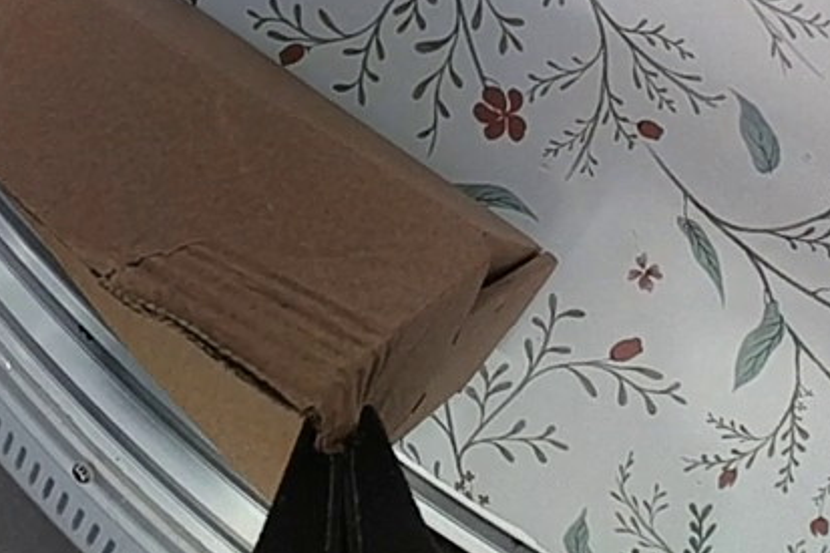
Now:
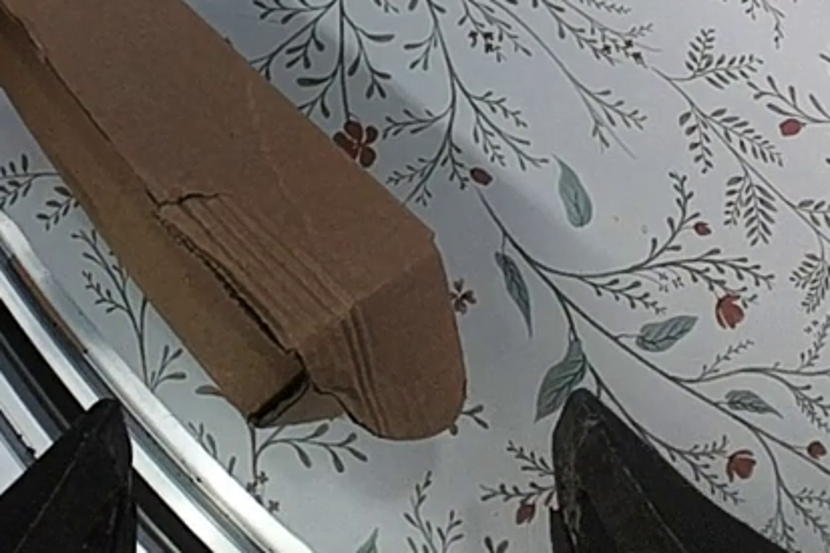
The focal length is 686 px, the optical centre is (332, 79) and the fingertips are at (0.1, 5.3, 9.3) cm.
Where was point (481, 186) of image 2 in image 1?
[652, 141]
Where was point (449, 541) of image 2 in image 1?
[655, 511]
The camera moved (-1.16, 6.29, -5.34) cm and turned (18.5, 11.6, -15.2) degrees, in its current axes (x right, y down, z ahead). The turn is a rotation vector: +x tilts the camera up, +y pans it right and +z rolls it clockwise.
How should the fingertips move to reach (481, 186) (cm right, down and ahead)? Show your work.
In image 1: (652, 141)
Lens distortion: large, but it has little effect on this depth
Corrected for the turn = (652, 141) rotated by (-18.5, -11.6, 15.2) degrees = (462, 434)
Parallax in y = 434 - 186 = 248 px
Pixels from centre = 434 - 79 = 355 px
Depth = (focal length * move down - pixels from centre * move ahead) / parallax = (686 * 6.29 - 355 * (-5.34)) / 248 = (4314.94 - (-1895.7)) / 248 = 6210.64 / 248 = 25.0 cm
Right of the camera: about 5.6 cm
Down from the camera: about 4.0 cm
Offset = (right, down, depth) - fingertips = (5.6, 4.0, 25.0) - (0.1, 5.3, 9.3) = (5.5, -1.3, 15.7) cm
If I closed now, would that point be between the fingertips? no
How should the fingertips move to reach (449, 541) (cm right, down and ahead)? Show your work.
In image 1: (655, 511)
Lens distortion: too large to triangulate
Depth: about 19.0 cm
Right of the camera: about 3.9 cm
Down from the camera: about 15.4 cm
Offset = (right, down, depth) - fingertips = (3.9, 15.4, 19.0) - (0.1, 5.3, 9.3) = (3.8, 10.1, 9.7) cm
If I closed now, would that point be between the fingertips? no
